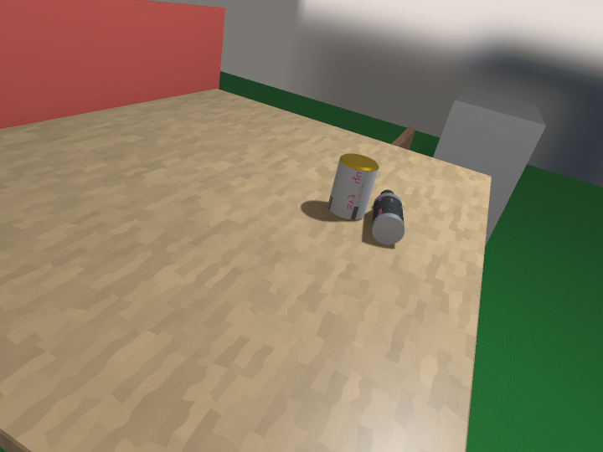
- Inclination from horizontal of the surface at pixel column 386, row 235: 90 degrees
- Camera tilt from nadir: 60 degrees
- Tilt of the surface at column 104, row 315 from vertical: 90 degrees
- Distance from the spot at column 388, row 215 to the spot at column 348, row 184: 0.09 meters
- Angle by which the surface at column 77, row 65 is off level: 90 degrees
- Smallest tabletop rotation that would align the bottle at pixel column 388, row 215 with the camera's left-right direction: 80 degrees
